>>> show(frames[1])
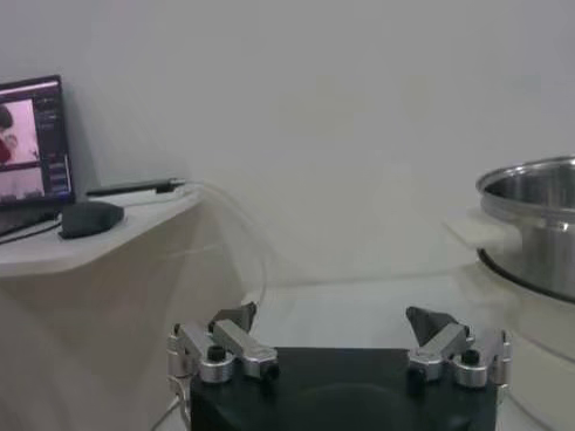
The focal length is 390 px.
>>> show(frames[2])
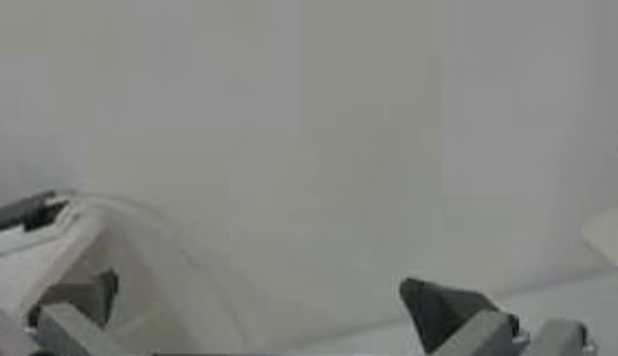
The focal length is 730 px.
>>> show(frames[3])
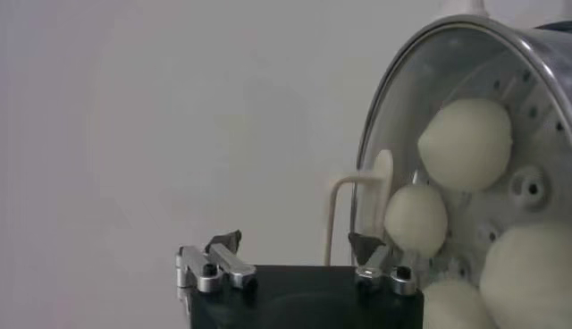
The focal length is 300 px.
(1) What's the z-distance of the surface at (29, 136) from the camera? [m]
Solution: About 0.501 metres.
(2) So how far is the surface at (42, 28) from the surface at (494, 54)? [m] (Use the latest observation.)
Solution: About 0.618 metres.
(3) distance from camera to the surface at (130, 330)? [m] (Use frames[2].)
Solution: About 0.802 metres.
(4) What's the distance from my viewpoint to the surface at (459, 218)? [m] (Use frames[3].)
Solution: About 0.273 metres.
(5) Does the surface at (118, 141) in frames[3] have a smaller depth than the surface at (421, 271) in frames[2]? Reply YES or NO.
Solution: YES.
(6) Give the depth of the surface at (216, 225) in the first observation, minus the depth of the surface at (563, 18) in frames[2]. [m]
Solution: 0.121 metres.
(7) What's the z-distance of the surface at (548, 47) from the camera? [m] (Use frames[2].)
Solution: About 0.664 metres.
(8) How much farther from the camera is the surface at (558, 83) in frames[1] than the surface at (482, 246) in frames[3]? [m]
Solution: 0.324 metres.
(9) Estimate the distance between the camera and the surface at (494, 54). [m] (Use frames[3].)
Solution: About 0.220 metres.
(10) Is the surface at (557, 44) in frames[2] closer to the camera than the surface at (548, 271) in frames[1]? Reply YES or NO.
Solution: NO.
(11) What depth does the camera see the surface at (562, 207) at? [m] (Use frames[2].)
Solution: About 0.711 metres.
